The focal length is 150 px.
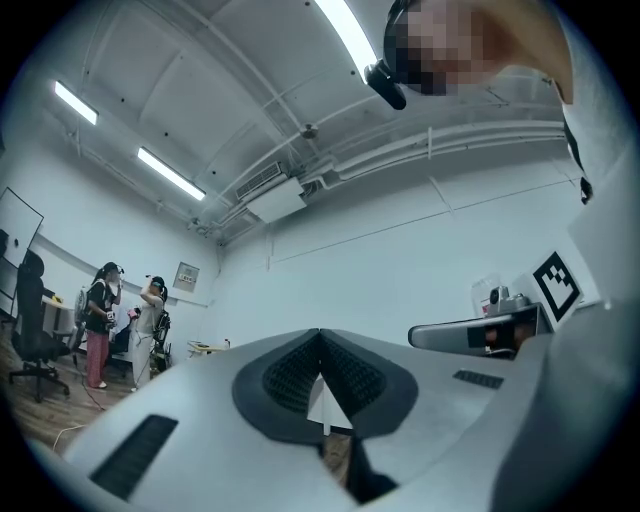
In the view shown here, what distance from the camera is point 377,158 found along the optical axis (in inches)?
62.19

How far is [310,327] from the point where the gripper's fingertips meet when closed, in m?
1.75

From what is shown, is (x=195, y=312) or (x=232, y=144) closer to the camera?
(x=232, y=144)

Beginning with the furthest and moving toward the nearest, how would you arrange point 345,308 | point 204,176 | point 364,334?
point 204,176 → point 345,308 → point 364,334

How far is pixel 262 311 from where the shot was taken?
2143 millimetres

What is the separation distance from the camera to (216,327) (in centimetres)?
256.8

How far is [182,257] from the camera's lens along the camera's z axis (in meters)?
2.64

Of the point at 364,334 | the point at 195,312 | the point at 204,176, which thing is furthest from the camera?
the point at 195,312

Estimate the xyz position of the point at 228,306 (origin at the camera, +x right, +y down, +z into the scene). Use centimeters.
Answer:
(-175.6, 98.0, 261.6)

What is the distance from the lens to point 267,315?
2059 mm

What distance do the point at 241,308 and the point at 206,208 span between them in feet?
6.43

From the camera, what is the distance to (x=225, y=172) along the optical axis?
87.74 inches

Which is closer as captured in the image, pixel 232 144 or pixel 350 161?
pixel 350 161

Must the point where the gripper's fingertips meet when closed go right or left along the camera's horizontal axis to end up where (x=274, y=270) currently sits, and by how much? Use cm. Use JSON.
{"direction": "left", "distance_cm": 71.8}

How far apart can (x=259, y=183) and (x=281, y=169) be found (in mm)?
396

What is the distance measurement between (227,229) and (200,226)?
644 mm

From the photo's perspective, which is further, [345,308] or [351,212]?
[351,212]

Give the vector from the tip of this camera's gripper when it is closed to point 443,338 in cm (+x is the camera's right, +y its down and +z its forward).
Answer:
(11.3, 2.6, 0.1)

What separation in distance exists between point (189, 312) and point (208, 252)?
1467 mm

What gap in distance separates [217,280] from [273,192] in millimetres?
2607

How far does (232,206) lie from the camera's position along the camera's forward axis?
268.2cm

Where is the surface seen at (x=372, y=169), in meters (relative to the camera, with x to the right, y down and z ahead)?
(0.665, -1.075, 1.655)

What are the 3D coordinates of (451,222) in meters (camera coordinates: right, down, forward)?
(1.466, -0.375, 1.330)

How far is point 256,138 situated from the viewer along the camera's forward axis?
6.038 feet

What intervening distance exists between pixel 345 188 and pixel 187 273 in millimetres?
3651

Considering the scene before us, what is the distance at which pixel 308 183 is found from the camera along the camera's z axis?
82.65 inches

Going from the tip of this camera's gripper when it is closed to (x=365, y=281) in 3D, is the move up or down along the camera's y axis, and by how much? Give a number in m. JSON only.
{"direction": "down", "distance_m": 0.220}
